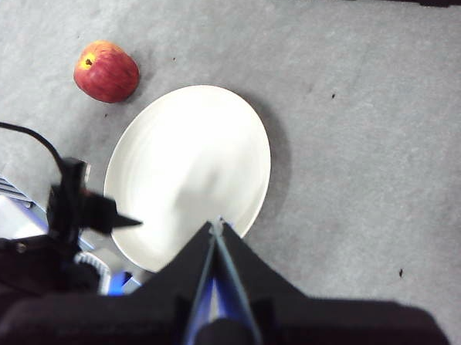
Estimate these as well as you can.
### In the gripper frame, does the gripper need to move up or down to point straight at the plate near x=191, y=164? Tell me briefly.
It's down.

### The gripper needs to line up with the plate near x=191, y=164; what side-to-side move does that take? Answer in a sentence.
The TCP must translate sideways to align with the plate near x=191, y=164, by 3.1 cm left.

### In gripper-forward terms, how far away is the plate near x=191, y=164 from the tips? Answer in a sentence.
Ignoring sideways offset, the plate near x=191, y=164 is ahead of the fingertips along the gripper's axis by 24.5 cm.

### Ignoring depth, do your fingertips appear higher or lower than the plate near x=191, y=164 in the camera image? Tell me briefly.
In the camera image, the fingertips appear lower than the plate near x=191, y=164.

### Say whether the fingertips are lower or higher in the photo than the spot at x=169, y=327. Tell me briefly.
The fingertips are higher in the photo.

